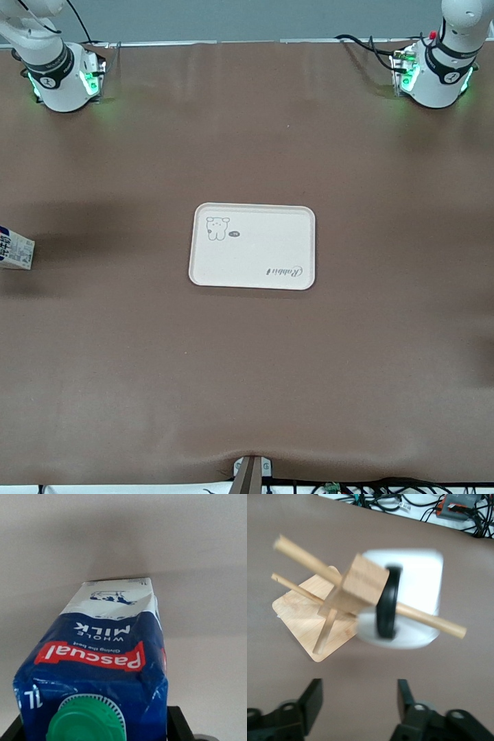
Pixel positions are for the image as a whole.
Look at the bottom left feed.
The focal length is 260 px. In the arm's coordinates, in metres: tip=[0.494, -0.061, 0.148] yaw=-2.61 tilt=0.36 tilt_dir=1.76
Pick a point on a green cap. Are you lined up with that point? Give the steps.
Green cap: at (86, 737)
Spot straight below the gripper: (124, 614)
Offset right in the picture ≈ 0.004 m
Offset up in the picture ≈ 0.040 m, ignoring height (the point only appears below the landing spot because of the viewpoint)
Picture right, in the arm's axes = (cos(yaw), sin(yaw)) = (cos(-2.61), sin(-2.61)) = (-0.862, -0.507)
Picture up, in the arm's axes = (-sin(yaw), cos(yaw)) = (0.507, -0.862)
Move = offset right · picture right + offset up · picture up = 0.004 · (-0.862, -0.507) + 0.040 · (0.507, -0.862) = (0.017, -0.037) m
Goal = tip + move = (0.494, -0.061) + (0.017, -0.037) = (0.511, -0.098) m
Distance to move = √(0.017² + (-0.037)²) = 0.041 m
Lined up (within 0.02 m)? 0.041 ≥ 0.02, so no
